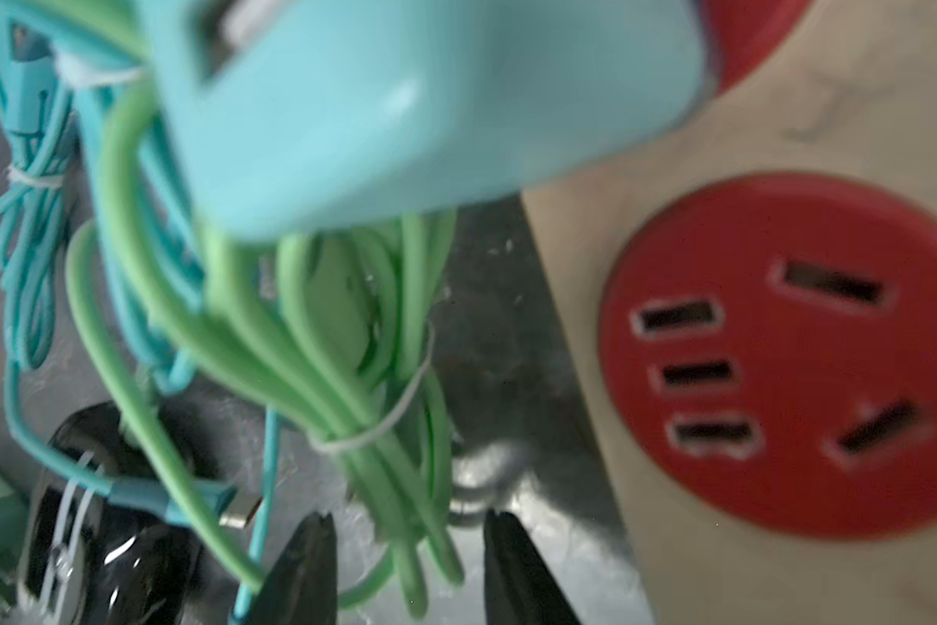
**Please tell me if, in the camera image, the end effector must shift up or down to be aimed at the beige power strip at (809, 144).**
up

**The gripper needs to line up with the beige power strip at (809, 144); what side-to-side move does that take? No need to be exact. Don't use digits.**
four centimetres to the right

